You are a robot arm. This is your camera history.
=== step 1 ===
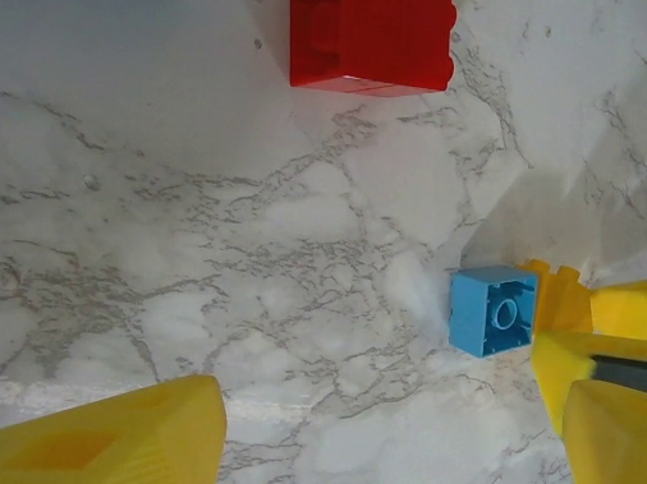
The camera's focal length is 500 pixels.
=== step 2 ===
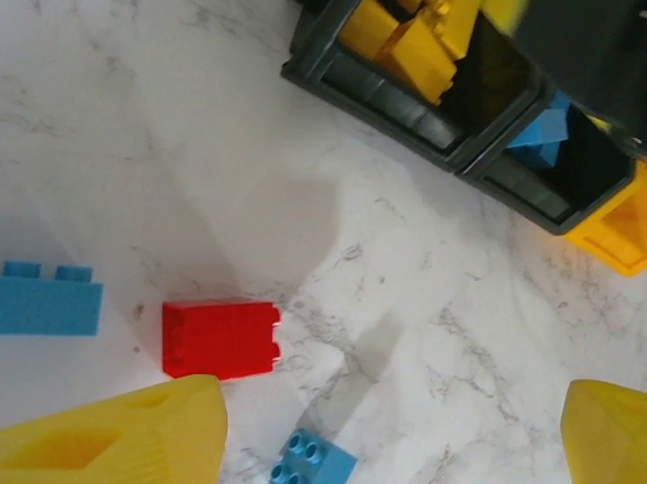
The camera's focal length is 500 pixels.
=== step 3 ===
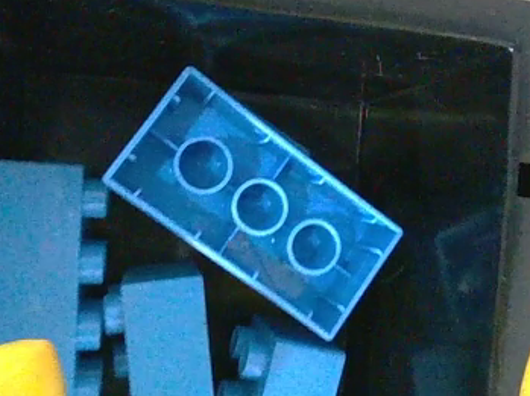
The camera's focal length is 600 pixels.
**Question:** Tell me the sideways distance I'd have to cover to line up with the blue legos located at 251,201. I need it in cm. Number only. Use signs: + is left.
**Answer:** 1.0

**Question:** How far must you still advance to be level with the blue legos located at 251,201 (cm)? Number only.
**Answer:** 5.1

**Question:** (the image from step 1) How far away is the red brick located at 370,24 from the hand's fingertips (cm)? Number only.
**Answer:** 9.9

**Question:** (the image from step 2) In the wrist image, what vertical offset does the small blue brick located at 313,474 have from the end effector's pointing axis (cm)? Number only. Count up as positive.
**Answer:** -13.6

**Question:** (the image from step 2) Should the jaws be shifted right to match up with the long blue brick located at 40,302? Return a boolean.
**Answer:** False

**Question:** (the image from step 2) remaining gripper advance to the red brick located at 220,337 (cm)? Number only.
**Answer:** 9.1

